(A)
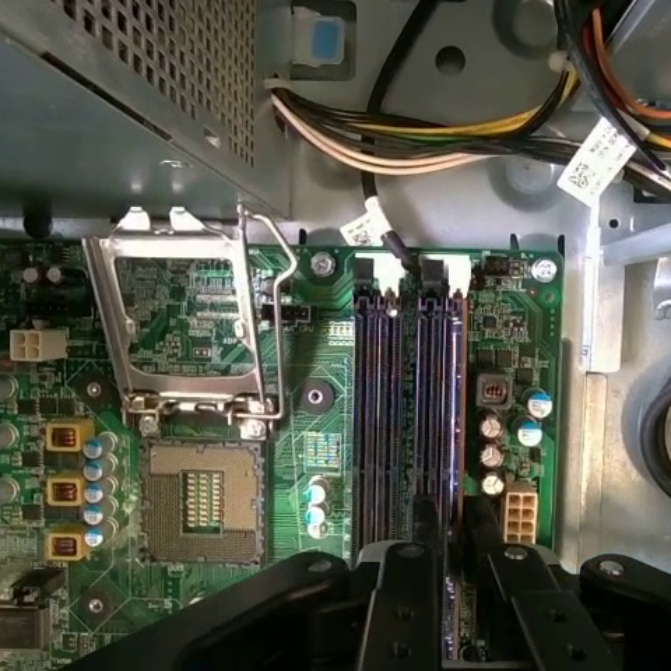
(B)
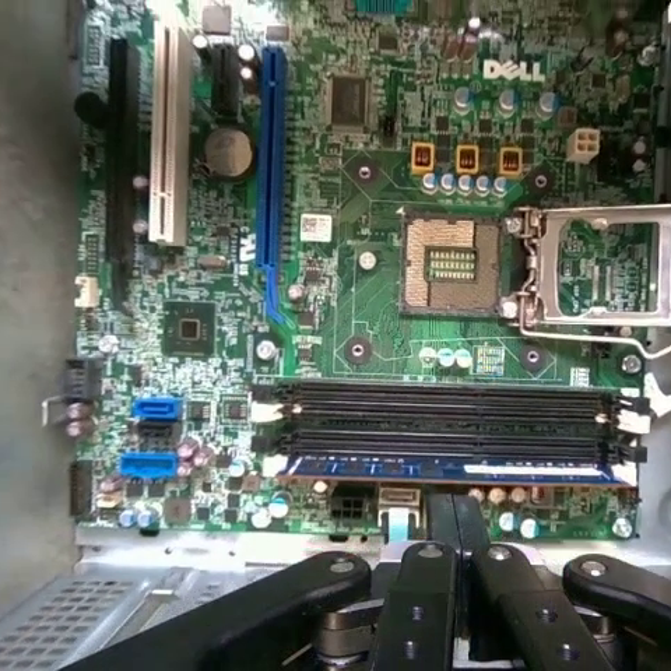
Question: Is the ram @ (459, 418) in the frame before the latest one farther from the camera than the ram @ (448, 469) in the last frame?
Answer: Nope.

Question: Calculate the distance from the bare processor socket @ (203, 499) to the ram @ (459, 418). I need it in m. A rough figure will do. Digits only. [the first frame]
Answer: 0.09

